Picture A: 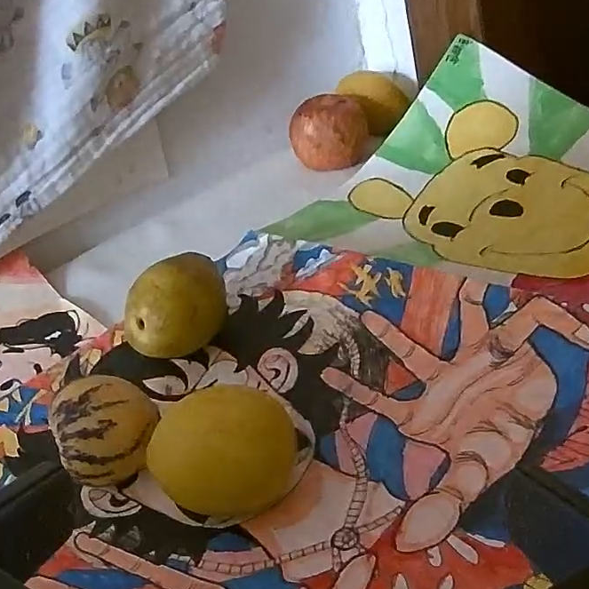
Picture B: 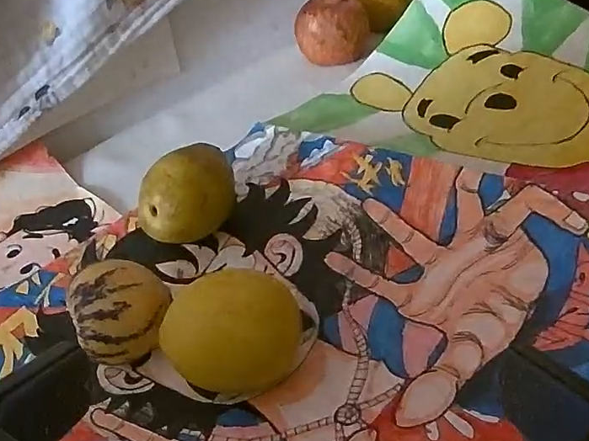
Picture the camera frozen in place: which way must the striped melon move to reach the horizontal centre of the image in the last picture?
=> right
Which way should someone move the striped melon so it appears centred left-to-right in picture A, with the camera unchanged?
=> right
